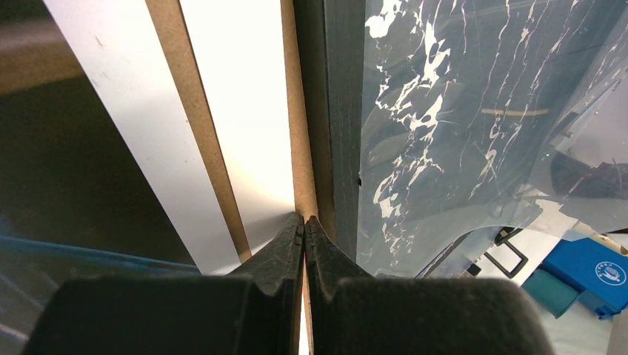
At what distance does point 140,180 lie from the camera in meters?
0.09

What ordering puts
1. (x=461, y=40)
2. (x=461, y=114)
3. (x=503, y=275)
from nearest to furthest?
1. (x=461, y=40)
2. (x=461, y=114)
3. (x=503, y=275)

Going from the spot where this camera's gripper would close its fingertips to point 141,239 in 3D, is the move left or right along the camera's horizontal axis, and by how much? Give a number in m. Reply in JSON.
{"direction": "left", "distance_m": 0.049}

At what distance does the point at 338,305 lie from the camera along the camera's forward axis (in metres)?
0.03

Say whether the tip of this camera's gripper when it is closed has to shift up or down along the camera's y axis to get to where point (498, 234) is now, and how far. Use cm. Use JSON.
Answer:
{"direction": "down", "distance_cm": 12.2}

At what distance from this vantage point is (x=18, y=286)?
8.2 cm

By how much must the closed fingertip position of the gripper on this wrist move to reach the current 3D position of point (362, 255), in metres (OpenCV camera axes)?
(0.044, 0.040, 0.096)

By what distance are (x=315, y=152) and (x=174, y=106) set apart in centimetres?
5.6

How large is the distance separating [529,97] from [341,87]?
27.2 centimetres

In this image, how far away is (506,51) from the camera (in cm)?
19.9

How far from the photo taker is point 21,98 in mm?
60

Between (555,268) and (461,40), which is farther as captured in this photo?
(555,268)

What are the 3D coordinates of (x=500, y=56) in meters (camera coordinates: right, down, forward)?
(0.121, -0.078, 0.198)

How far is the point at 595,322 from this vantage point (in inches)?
83.16

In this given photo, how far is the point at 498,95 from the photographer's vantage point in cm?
23.6

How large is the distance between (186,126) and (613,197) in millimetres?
524

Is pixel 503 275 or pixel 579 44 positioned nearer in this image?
pixel 579 44

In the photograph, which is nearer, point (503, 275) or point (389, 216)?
point (389, 216)

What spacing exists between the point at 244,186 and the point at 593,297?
9.251 ft

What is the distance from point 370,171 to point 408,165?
40mm

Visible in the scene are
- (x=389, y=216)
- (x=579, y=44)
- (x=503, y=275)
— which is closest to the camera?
(x=389, y=216)

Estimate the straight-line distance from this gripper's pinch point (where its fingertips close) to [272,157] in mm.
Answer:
46

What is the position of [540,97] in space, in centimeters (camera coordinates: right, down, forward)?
(23.4, -8.3, 31.8)

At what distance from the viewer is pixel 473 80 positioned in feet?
0.63

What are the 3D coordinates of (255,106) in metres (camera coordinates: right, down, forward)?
(-0.016, -0.022, 0.096)

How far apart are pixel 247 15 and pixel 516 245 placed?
265.5 centimetres

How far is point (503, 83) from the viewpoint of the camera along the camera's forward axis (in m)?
0.23
